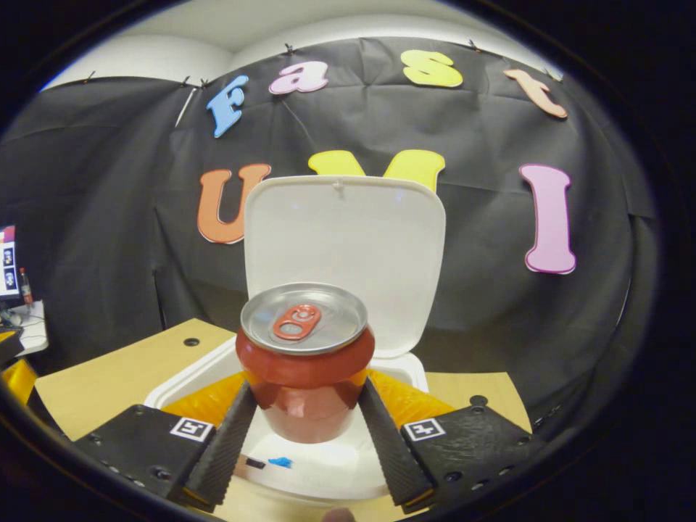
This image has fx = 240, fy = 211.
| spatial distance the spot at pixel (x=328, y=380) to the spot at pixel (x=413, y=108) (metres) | 0.707 |
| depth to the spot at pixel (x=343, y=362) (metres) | 0.086 |
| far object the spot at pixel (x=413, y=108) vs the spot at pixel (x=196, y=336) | spot at pixel (x=196, y=336) |
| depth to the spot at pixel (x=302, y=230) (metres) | 0.219 |
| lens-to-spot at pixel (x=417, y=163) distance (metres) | 0.513 |
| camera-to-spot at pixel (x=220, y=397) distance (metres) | 0.086 |
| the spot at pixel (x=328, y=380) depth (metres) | 0.081 |
